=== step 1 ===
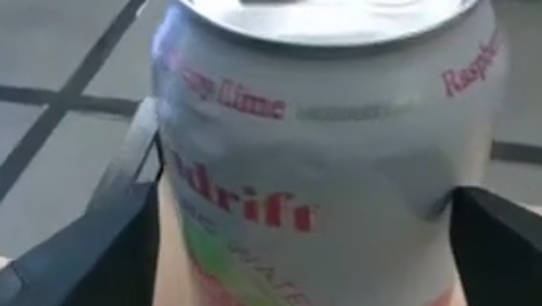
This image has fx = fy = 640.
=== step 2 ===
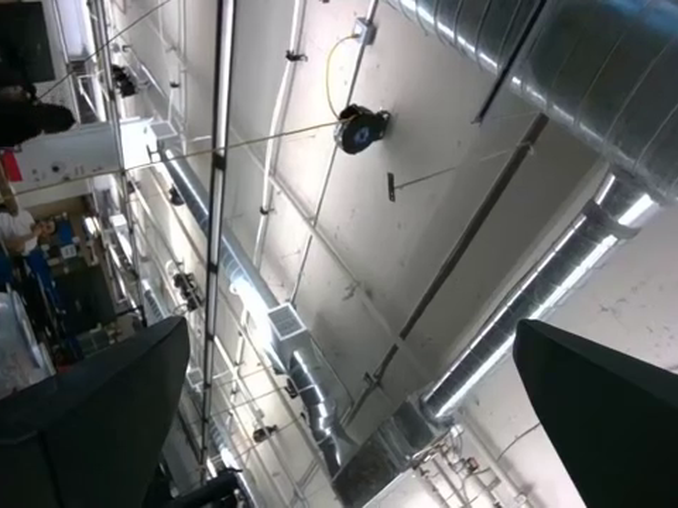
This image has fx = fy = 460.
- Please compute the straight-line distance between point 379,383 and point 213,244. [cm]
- 198.3 cm
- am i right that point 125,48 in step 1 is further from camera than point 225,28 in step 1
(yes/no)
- yes
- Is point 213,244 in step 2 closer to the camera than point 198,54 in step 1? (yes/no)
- no
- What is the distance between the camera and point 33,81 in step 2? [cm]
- 283.4 cm
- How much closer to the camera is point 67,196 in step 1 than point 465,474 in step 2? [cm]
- 161.4 cm
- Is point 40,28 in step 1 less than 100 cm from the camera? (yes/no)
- no
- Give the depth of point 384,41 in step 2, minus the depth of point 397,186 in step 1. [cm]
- 261.8 cm
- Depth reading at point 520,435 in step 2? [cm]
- 277.0 cm
